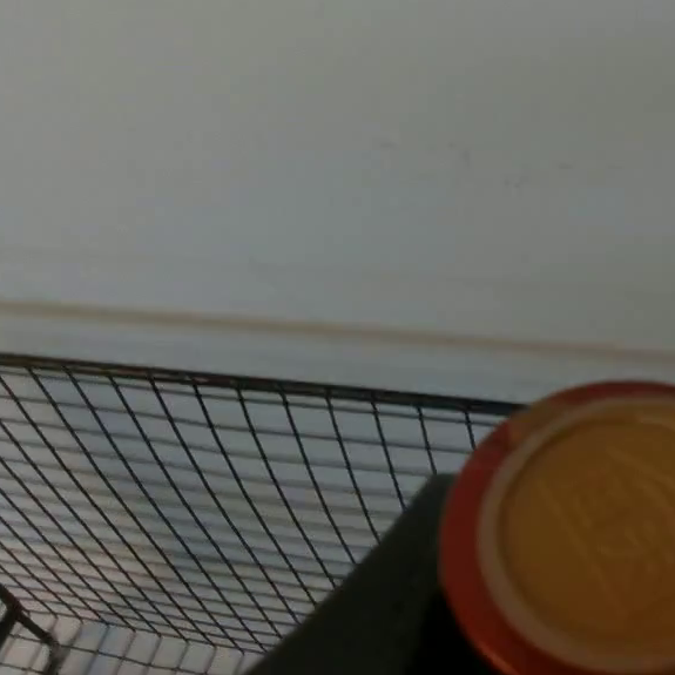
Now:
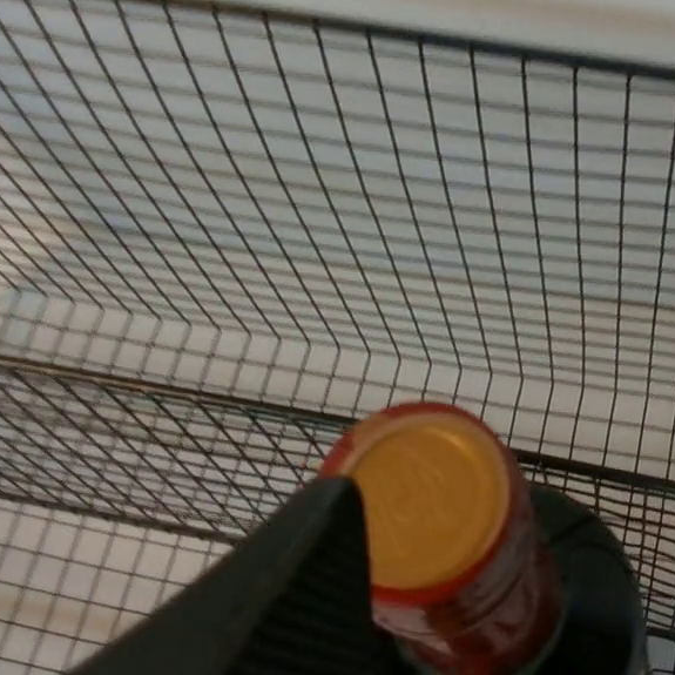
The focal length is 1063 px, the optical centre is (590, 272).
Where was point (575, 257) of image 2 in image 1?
hidden
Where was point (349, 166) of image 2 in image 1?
hidden
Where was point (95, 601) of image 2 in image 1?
out of view
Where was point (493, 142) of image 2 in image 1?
hidden
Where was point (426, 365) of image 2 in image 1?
out of view
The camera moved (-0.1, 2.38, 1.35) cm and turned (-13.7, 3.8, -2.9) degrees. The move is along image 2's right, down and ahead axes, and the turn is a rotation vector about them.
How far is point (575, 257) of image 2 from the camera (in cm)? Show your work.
In image 1: hidden, so can't triangulate
Estimated depth ≈ 45.2 cm
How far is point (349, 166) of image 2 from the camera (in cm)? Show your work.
In image 1: hidden, so can't triangulate
Estimated depth ≈ 42.5 cm
